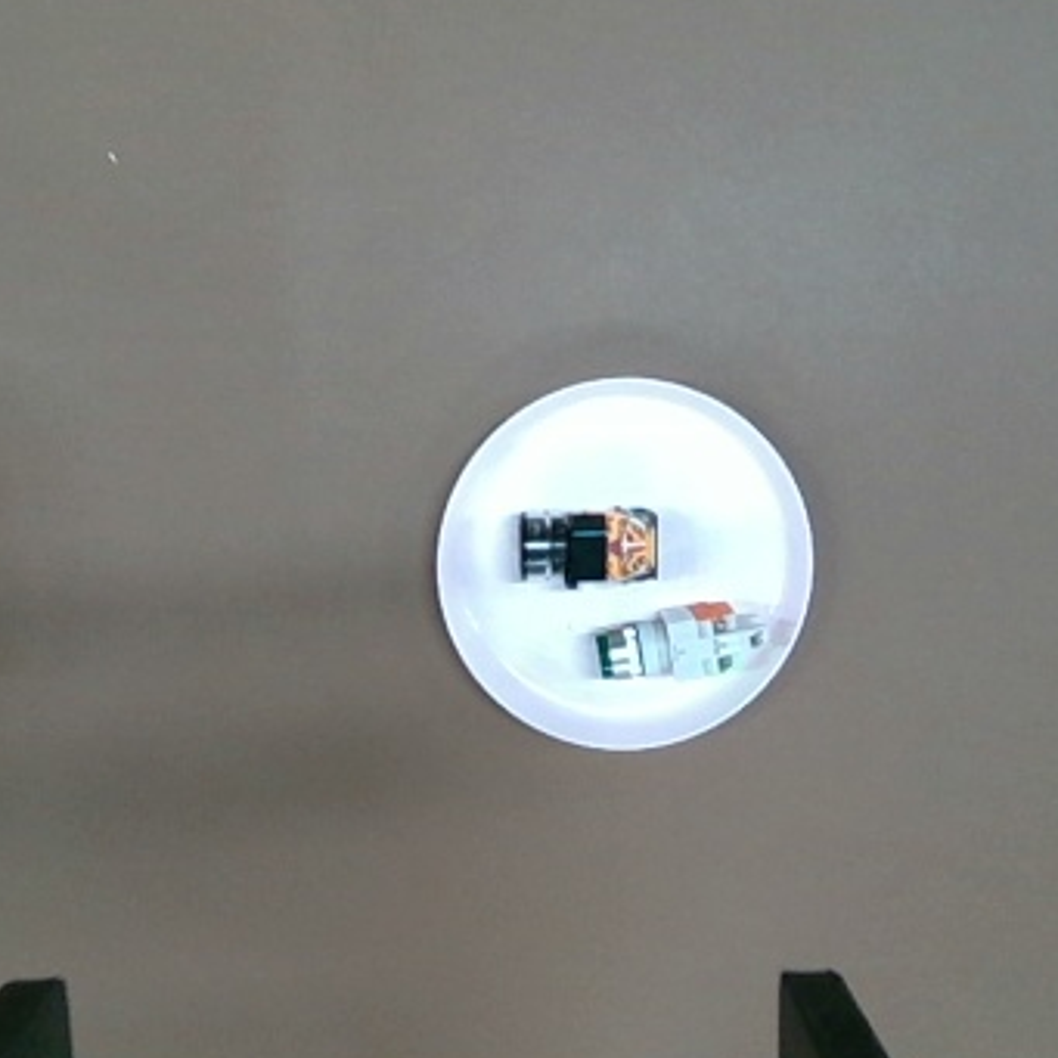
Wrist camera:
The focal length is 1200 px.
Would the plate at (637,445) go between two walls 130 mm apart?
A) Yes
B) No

B

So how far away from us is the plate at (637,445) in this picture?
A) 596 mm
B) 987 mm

A

